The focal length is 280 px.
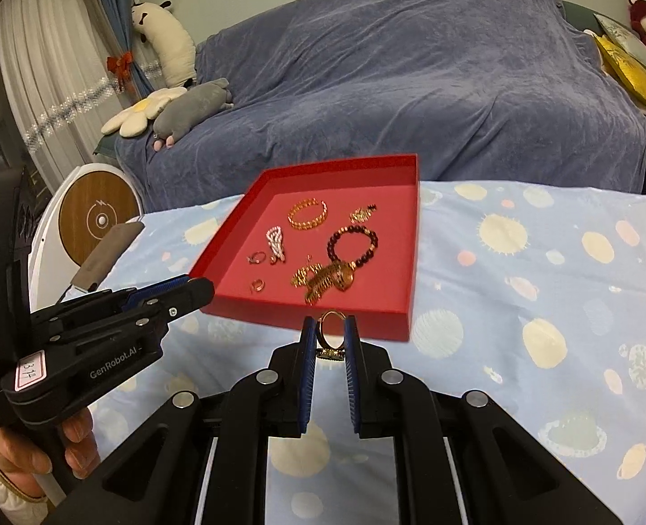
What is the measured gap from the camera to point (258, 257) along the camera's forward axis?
0.351 metres

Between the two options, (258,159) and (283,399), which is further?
(258,159)

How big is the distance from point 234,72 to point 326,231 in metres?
1.370

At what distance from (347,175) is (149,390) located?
0.383 meters

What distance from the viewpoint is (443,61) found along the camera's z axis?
77.4 centimetres

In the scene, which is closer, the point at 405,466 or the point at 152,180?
the point at 405,466

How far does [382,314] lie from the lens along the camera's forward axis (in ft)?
0.642

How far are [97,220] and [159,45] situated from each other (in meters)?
1.284

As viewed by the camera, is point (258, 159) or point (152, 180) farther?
point (152, 180)

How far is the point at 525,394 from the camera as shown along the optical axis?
0.154 m

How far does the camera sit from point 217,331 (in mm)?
282

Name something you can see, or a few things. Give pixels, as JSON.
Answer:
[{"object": "gold ring", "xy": [331, 329]}]

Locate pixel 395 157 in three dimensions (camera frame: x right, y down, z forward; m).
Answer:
(0.096, -0.140, 0.343)

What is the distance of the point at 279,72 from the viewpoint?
102.9 cm

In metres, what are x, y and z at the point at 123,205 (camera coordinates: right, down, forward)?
(-0.930, -0.255, 1.025)

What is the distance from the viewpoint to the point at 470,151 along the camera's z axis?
2.112ft

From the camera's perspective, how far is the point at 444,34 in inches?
29.01

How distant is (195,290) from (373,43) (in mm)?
1157
